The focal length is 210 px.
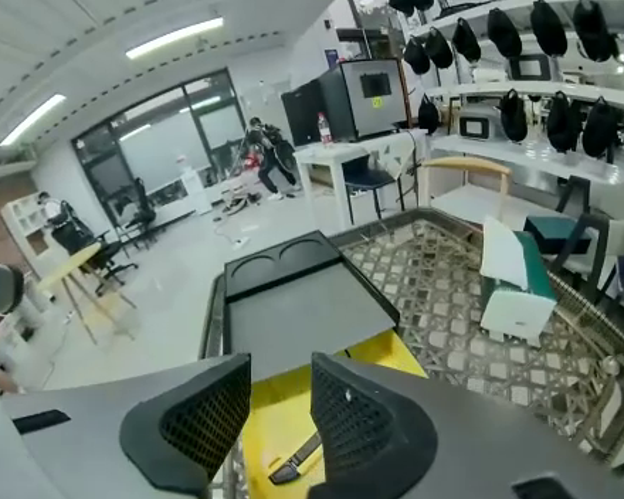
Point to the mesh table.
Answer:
[472, 304]

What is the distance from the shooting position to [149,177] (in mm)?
3315

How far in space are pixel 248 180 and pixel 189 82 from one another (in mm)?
2252

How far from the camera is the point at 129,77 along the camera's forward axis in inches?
86.81

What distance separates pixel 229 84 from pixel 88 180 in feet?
11.223

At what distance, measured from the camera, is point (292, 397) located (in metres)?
0.228

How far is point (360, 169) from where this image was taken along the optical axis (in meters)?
1.856

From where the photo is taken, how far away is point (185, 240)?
2710mm

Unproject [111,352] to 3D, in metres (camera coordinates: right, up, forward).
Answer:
(-1.528, -0.820, 1.121)

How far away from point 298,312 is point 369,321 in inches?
3.58

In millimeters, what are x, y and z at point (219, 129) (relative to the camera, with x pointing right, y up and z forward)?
(-1733, 2360, 3572)

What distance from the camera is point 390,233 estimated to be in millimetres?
530

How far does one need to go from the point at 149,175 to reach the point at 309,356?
4.654 metres

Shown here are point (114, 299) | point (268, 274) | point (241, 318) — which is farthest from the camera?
point (114, 299)

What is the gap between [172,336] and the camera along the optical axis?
1228mm

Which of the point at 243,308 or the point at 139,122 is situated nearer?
the point at 243,308

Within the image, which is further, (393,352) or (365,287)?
(365,287)

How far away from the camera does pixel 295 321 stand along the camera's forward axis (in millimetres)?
265
